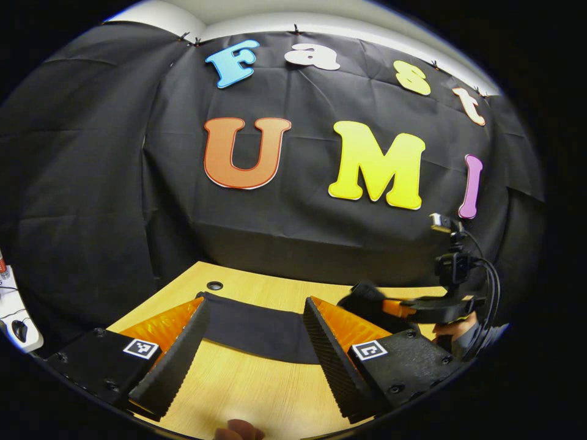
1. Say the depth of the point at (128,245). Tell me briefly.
Its depth is about 54.8 cm.
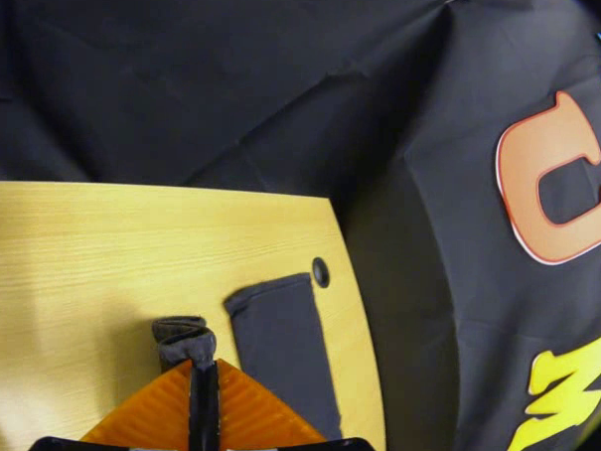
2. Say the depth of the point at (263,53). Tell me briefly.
Its depth is about 55.5 cm.
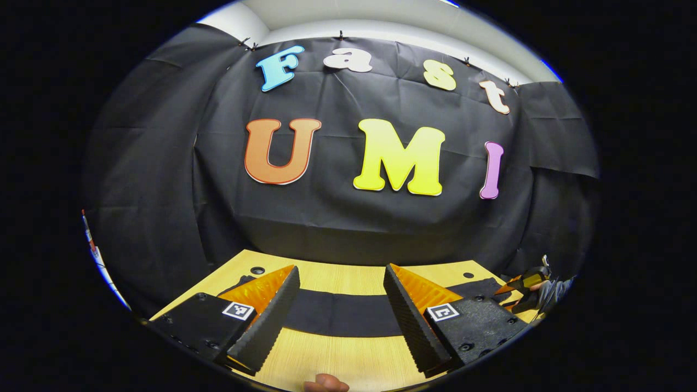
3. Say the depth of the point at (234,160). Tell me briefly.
Its depth is about 59.0 cm.
